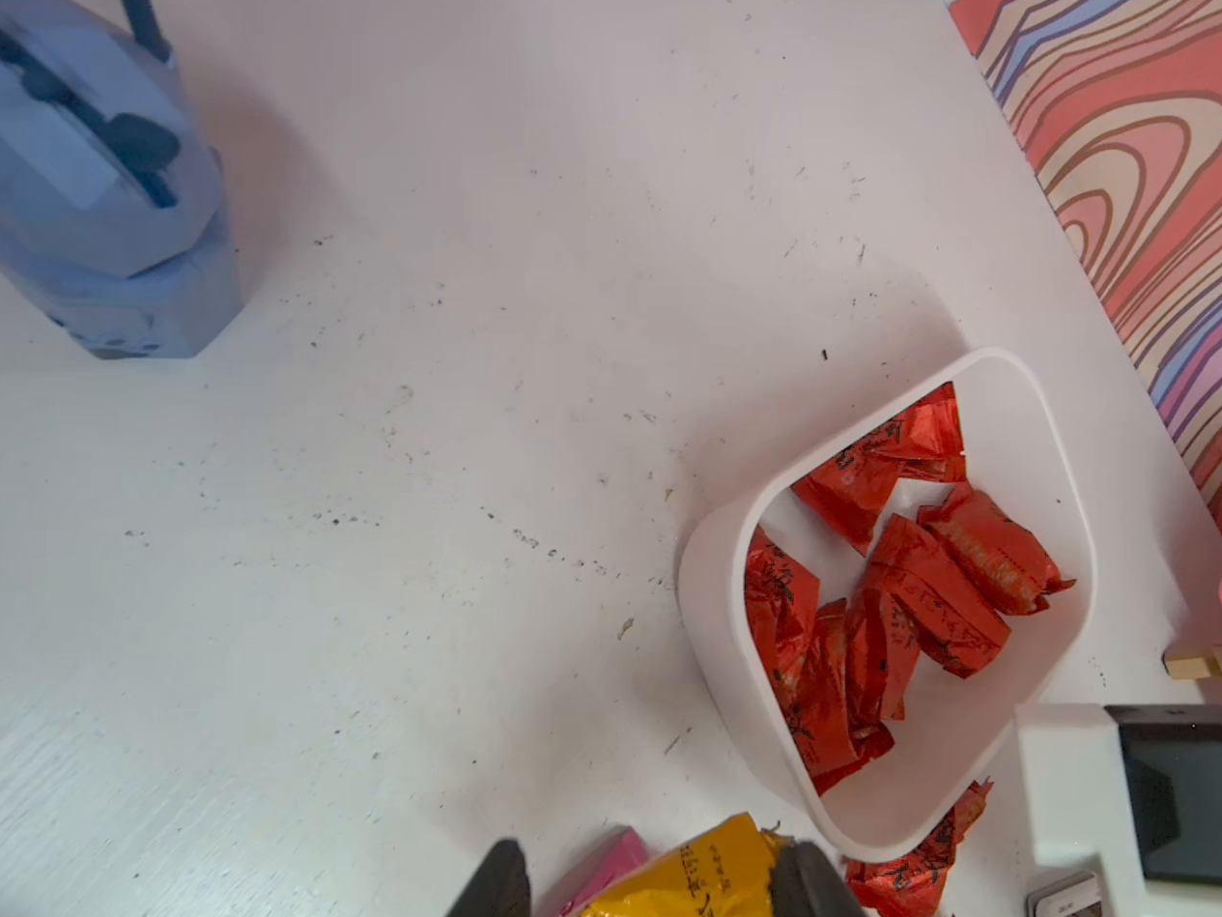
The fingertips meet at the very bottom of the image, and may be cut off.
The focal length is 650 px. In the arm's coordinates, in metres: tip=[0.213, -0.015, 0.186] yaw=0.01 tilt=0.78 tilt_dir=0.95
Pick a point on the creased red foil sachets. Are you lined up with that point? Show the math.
Creased red foil sachets: pixel (924, 596)
Spot straight below the gripper: (415, 711)
Error right in the image: about 0.250 m
Error up in the image: about 0.041 m
Image right, in the arm's axes = (cos(yaw), sin(yaw)) = (cos(0.01), sin(0.01)) = (1.000, 0.010)
Image up, in the arm's axes = (-sin(yaw), cos(yaw)) = (-0.010, 1.000)
Move = error right * image right + error up * image up = 0.250 * (1.000, 0.010) + 0.041 * (-0.010, 1.000) = (0.250, 0.044) m
Goal = tip + move = (0.213, -0.015) + (0.250, 0.044) = (0.463, 0.029) m
Length of the move = sqrt(0.250^2 + 0.044^2) = 0.254 m
Lined up (within 0.02 m)? 0.254 >= 0.02, so no
